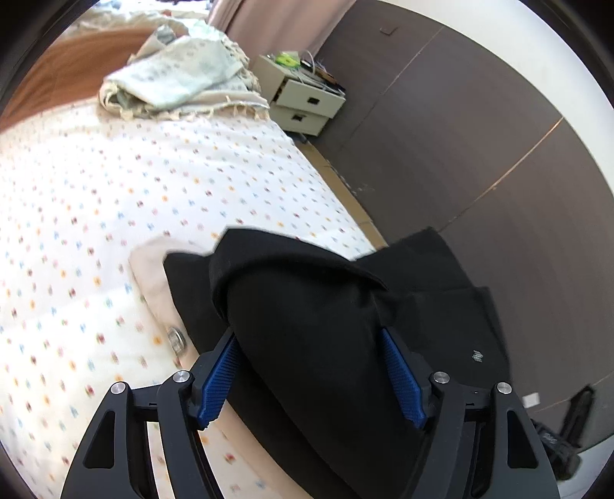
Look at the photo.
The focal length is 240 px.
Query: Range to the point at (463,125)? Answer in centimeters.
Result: 72.5
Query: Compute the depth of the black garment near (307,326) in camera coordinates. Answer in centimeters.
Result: 9.6
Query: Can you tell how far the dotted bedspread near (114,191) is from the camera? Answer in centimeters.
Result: 20.2
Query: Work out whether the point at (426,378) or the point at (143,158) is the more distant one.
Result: point at (143,158)
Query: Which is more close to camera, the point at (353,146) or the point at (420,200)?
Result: point at (420,200)
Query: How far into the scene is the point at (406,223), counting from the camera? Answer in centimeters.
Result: 110.0
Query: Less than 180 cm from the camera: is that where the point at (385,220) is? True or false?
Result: True.
